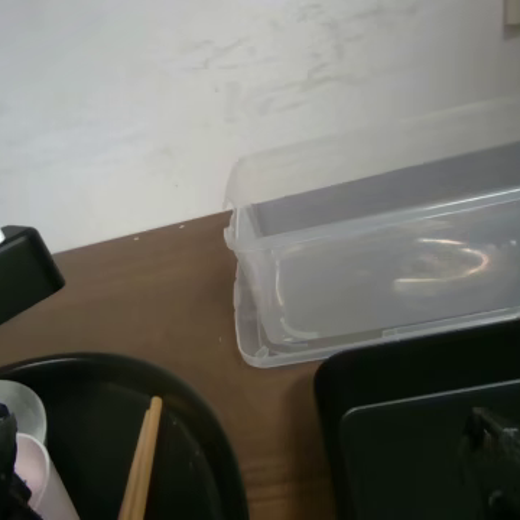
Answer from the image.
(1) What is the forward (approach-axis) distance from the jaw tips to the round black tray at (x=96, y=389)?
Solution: 0.224 meters
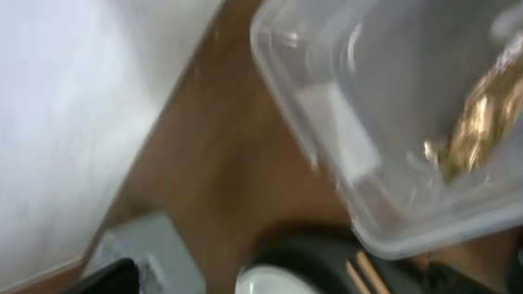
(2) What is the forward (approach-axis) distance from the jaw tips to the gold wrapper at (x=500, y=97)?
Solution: 0.115 meters
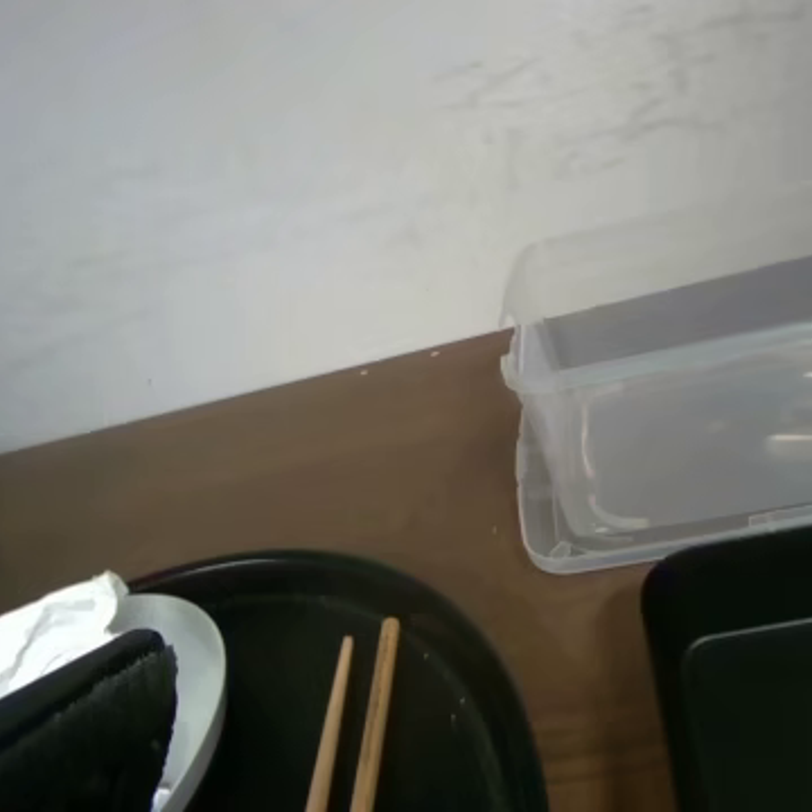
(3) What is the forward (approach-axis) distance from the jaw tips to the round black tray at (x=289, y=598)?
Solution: 0.231 meters
